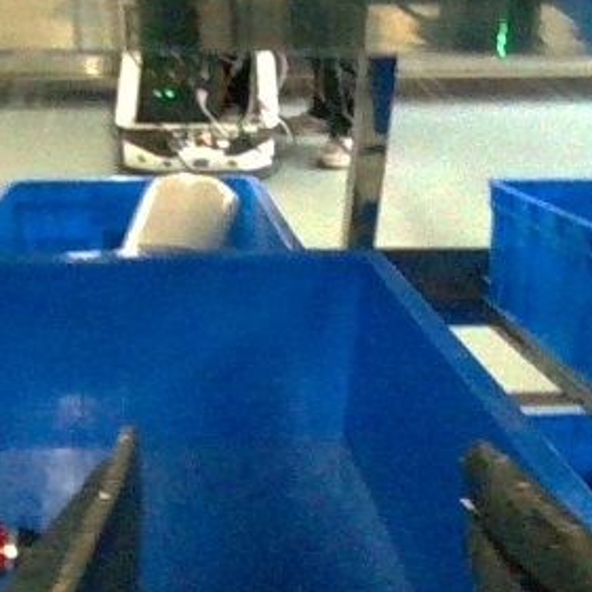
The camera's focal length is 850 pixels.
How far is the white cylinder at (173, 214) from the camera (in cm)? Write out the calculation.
Actual size ≈ 12.0 cm
Edge pixels: (135, 214), (234, 214)
Size in pixels = 234 - 135 = 99 px
Distance from the camera = focal length * actual size / size in pixels = 850 * 12.0 / 99 = 103.0 cm
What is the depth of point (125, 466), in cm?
9.5
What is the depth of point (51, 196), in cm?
111.9
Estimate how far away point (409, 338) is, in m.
0.580
